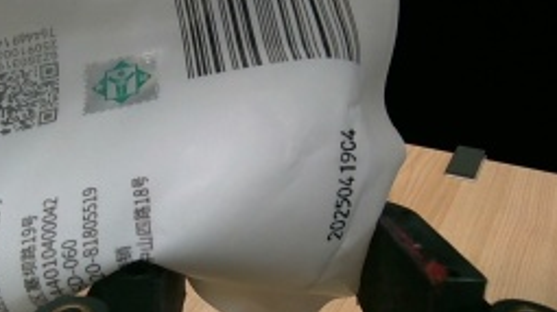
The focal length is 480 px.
Answer: to be horizontally centred in the photo, the small grey tag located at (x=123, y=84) moves right.
For the small grey tag located at (x=123, y=84) to end up where the barcode located at (x=265, y=14) is, the camera-frame move is 2.3 cm to the right, 1.1 cm up and 0.0 cm back.
